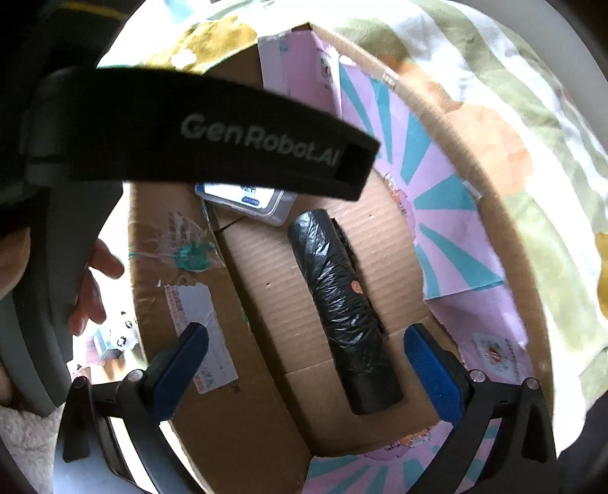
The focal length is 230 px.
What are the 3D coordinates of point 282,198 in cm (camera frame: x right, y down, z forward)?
(-1.7, -4.8, 18.3)

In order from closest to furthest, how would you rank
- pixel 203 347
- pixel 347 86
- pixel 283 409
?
pixel 203 347 < pixel 347 86 < pixel 283 409

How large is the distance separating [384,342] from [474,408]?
0.123m

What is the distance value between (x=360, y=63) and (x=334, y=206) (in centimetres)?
12.2

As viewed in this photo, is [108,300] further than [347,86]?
Yes

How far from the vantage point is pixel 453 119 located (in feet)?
0.551

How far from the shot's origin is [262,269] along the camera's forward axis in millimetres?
209

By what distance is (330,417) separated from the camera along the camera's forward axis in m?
0.171

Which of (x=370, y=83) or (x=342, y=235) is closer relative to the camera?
(x=370, y=83)

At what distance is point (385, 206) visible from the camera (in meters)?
0.187

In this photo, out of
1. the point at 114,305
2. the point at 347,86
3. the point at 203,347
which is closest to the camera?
the point at 203,347

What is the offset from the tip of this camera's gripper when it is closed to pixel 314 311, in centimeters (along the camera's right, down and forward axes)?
(0.8, 0.8, 6.2)

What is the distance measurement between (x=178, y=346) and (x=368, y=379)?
12.4 cm

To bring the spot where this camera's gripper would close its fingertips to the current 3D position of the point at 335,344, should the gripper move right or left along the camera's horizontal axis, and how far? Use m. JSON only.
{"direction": "right", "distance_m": 0.022}

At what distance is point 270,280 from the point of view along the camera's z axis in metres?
0.205

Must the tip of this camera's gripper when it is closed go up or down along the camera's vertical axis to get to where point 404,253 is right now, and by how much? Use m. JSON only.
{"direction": "up", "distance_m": 0.040}

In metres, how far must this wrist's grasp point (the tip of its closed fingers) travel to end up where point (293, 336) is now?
0.070

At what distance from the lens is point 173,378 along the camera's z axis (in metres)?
0.075

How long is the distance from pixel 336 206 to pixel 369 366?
132 mm

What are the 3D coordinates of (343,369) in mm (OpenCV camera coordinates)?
(29, 79, 152)

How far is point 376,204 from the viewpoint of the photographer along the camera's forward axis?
0.189 m

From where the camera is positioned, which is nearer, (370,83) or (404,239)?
(370,83)

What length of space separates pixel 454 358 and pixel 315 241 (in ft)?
0.402

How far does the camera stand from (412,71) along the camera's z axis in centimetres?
17.8

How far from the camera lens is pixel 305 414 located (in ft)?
0.580

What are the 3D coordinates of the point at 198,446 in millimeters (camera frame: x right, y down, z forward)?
(-56, 101, 85)
